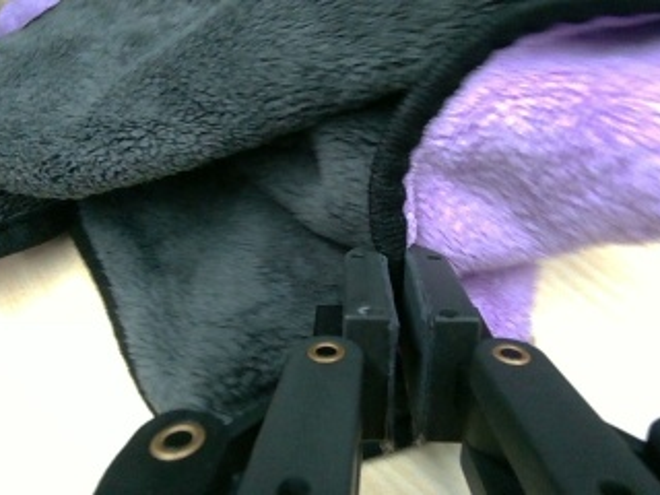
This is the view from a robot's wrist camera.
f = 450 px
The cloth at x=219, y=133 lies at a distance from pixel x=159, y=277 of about 4.5 centimetres.
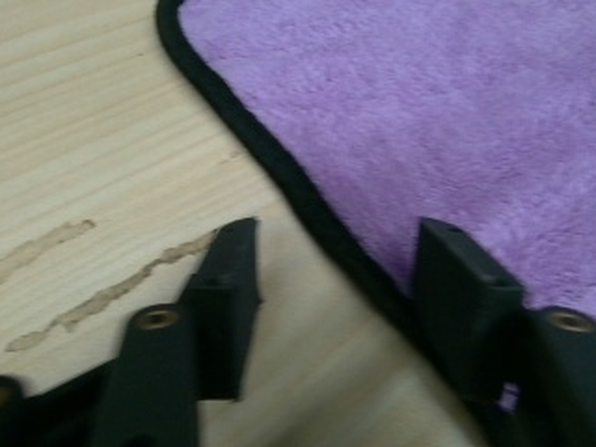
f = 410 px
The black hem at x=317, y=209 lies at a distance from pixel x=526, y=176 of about 6.9 centimetres.
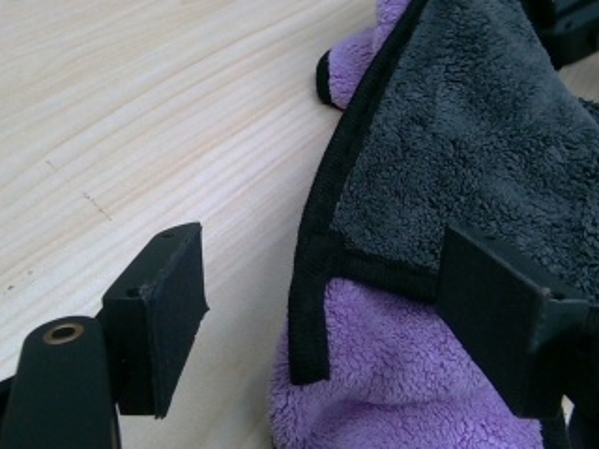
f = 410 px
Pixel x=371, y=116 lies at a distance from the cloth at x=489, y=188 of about 4.7 centimetres.
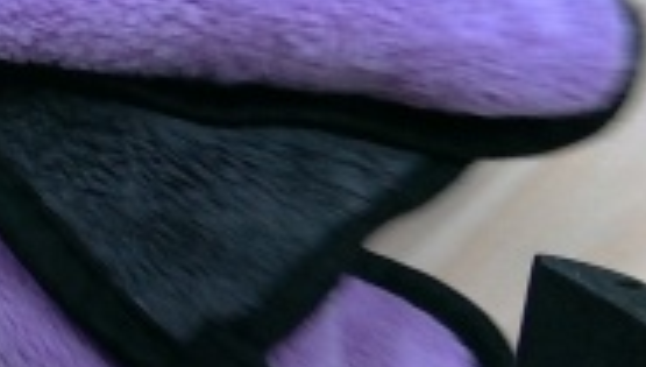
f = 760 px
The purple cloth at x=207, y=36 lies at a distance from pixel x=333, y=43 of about 2.0 centimetres.
